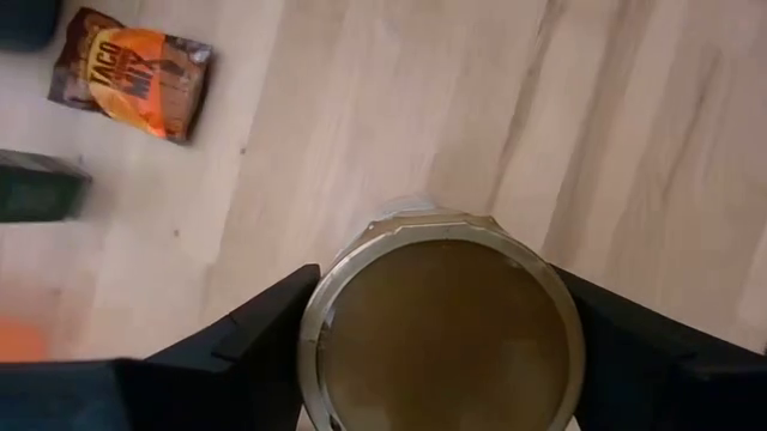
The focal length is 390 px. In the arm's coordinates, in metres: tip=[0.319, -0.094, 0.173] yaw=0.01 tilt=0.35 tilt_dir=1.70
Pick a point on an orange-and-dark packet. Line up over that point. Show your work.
Orange-and-dark packet: at (128, 71)
Where the gripper would land: (422, 286)
Offset right in the picture: about -0.212 m
Offset up in the picture: about 0.131 m
Picture right, in the arm's axes = (cos(yaw), sin(yaw)) = (cos(0.01), sin(0.01)) = (1.000, 0.010)
Picture up, in the arm's axes = (-sin(yaw), cos(yaw)) = (-0.010, 1.000)
Move = offset right * picture right + offset up * picture up = -0.212 * (1.000, 0.010) + 0.131 * (-0.010, 1.000) = (-0.213, 0.129) m
New position = tip + move = (0.319, -0.094) + (-0.213, 0.129) = (0.106, 0.035) m
Length of the move = sqrt((-0.213)^2 + 0.129^2) = 0.249 m
Lined up already (within 0.02 m)? 0.249 >= 0.02, so no
